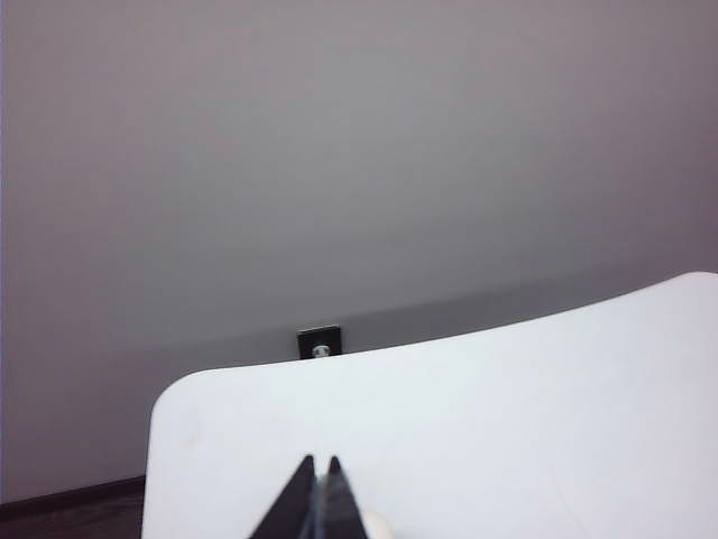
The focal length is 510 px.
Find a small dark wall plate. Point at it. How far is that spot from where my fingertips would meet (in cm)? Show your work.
Where the fingertips would meet: pixel (318, 475), depth ≈ 9.5 cm
Small dark wall plate: pixel (328, 336), depth ≈ 102.1 cm
Ahead = object depth − fingertip depth = 102.1 − 9.5 = 92.6 cm
Right of the fingertips ≈ -7.2 cm
Down from the fingertips ≈ 9.4 cm
Total distance = √(ahead² + right² + down²) = √(92.6² + (-7.2)² + 9.4²) = 93.4 cm
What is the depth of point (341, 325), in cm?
101.1
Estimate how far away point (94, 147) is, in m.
0.705
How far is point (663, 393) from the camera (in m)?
0.517
